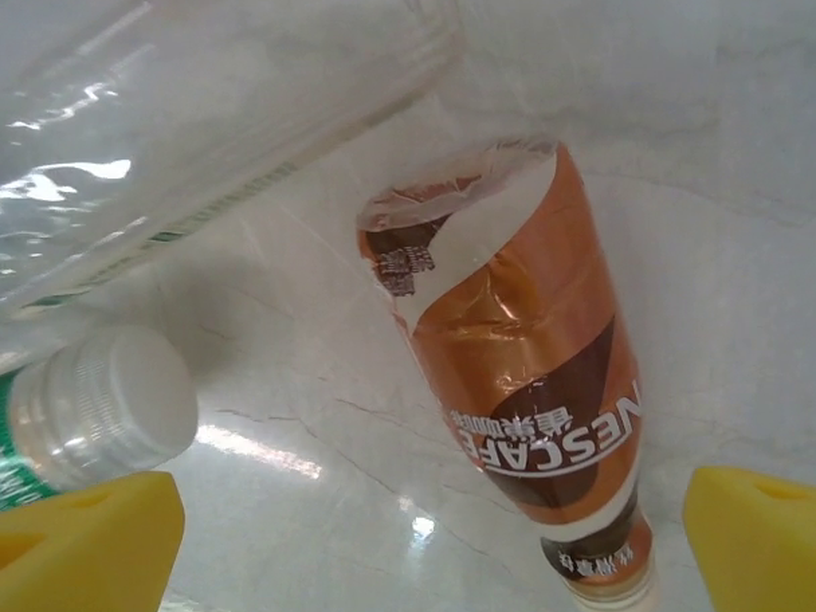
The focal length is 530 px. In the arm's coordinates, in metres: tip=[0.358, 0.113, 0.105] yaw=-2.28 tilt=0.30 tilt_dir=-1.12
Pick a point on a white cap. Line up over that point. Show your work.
White cap: pixel (117, 397)
Going straight down, the gripper lands at: (398, 353)
Error right in the picture ≈ -0.072 m
Error up in the picture ≈ 0.004 m
Picture right, in the arm's axes = (cos(yaw), sin(yaw)) = (cos(-2.28), sin(-2.28)) = (-0.651, -0.759)
Picture up, in the arm's axes = (-sin(yaw), cos(yaw)) = (0.759, -0.651)
Move = error right × picture right + error up × picture up = -0.072 × (-0.651, -0.759) + 0.004 × (0.759, -0.651) = (0.050, 0.052) m
Target = tip + move = (0.358, 0.113) + (0.050, 0.052) = (0.408, 0.165) m
Distance to move = √(0.050² + 0.052²) = 0.072 m
Lined up to begin with (within 0.02 m)? 0.072 ≥ 0.02, so no
